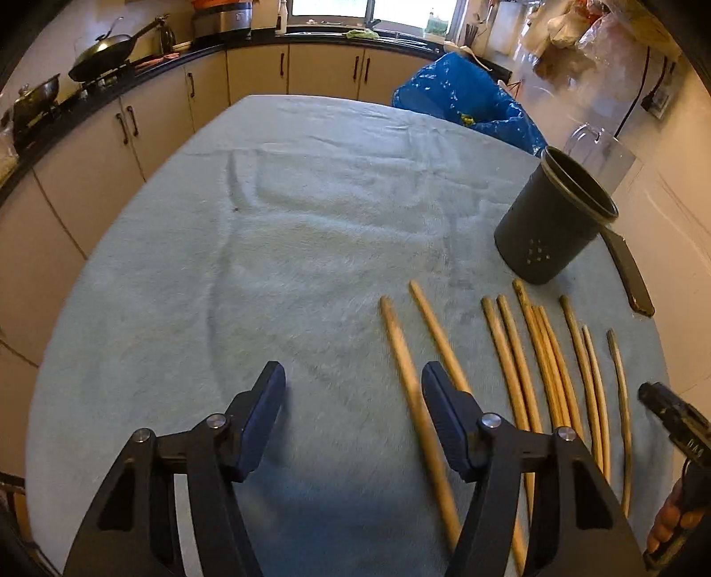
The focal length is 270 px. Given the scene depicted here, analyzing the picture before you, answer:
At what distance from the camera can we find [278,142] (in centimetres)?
27.1

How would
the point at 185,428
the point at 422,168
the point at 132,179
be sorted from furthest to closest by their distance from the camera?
the point at 132,179, the point at 422,168, the point at 185,428

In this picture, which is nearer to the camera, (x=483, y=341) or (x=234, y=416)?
(x=234, y=416)

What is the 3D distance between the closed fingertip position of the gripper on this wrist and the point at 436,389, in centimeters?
4.5

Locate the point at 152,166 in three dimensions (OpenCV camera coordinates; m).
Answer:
(-0.797, -0.512, 0.769)

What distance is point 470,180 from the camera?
11.07 inches

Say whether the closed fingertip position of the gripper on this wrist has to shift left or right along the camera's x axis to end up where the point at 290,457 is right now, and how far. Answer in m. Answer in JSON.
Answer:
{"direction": "left", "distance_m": 0.032}

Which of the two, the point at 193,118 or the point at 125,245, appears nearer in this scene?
the point at 125,245

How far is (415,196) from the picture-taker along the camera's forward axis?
0.243 metres

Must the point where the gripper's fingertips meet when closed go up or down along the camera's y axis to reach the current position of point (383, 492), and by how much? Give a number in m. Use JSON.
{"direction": "down", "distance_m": 0.067}

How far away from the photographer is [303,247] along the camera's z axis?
0.191 m

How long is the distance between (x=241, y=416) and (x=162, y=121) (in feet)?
3.979

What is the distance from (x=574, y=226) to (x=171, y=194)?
1.136 feet

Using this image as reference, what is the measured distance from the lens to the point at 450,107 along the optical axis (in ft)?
1.849

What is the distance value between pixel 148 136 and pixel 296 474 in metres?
1.163

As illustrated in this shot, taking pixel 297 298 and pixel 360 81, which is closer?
pixel 297 298

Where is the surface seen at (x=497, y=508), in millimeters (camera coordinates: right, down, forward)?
(32, 48, 41)

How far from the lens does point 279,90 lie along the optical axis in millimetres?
1087

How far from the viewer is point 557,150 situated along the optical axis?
0.159 metres

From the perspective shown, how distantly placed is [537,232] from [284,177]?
0.741 ft

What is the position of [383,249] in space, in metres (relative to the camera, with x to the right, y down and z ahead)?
(0.022, -0.034, 0.200)

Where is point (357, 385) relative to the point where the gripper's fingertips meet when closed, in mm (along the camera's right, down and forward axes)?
(2, 14, 14)

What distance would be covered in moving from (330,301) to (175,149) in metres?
1.223

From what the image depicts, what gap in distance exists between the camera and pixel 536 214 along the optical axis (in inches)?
6.70

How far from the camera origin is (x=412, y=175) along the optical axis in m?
0.263

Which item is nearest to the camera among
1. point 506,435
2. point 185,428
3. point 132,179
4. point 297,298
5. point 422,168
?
point 506,435

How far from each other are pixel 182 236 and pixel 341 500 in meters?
0.211
